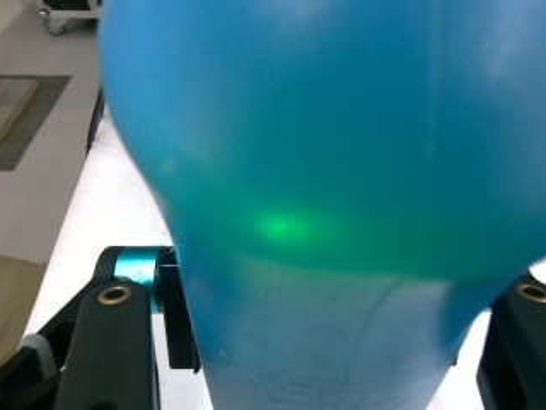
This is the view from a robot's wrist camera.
Need to know the nearer one: the surface at [43, 50] or the surface at [110, 296].
surface at [110, 296]
I want to know how far the bottle at [360, 154] is from the camera. Use centimeters. Number only.
4.5
What's the distance from my viewpoint to the surface at [79, 17], in centimeters? Number only.
178.6
The surface at [28, 190] closer than 50 cm to the lens?
no
How far apart, point to point, are the bottle at [360, 154] and the surface at [123, 327], in centimeters? Number only.
4.7
Next: the surface at [123, 327] or the surface at [28, 205], which is closer to the camera?
surface at [123, 327]
How far into the scene is the surface at [188, 378], counting from the camera, in centimeters? Number only.
23.7
